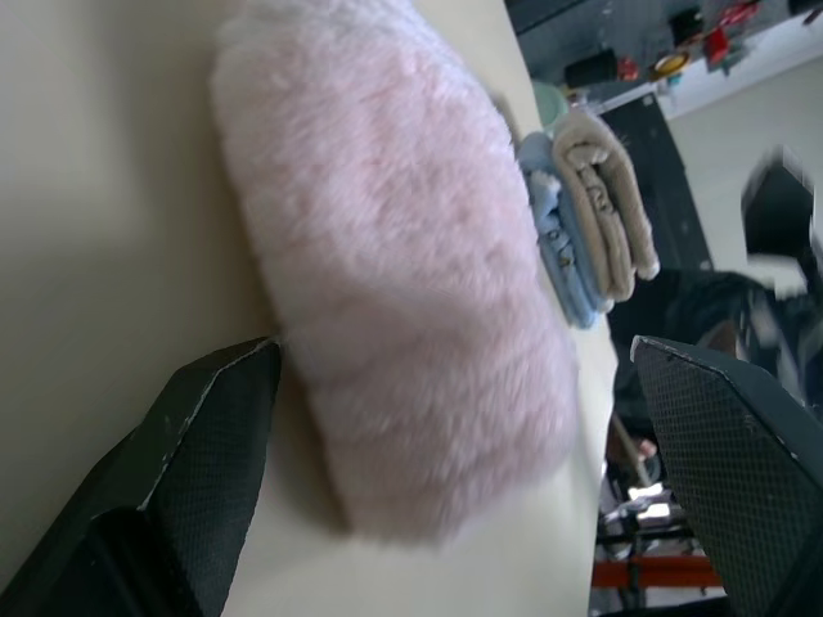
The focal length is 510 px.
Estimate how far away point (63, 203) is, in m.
0.074
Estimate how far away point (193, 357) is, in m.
0.084
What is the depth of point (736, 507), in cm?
6.8
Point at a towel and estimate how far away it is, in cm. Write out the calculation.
Location: (593, 161)
Opposite edges: (574, 110), (633, 278)
Size in the image = sqrt((633 - 574)^2 + (278 - 110)^2) = 178 px
True size ≈ 14.5 cm
Distance from the camera = focal length * true size / size in the image = 510 * 14.5 / 178 = 41.5 cm
